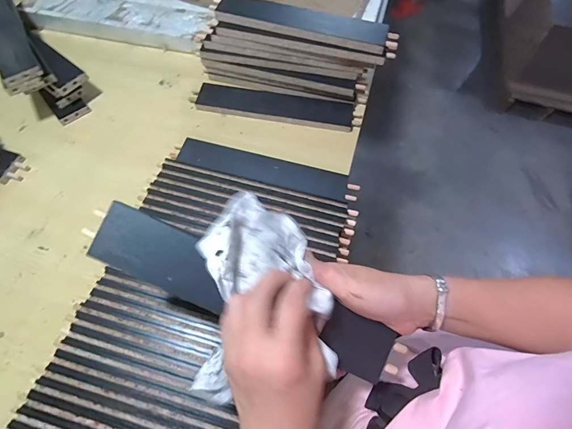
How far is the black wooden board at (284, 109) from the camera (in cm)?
62.4
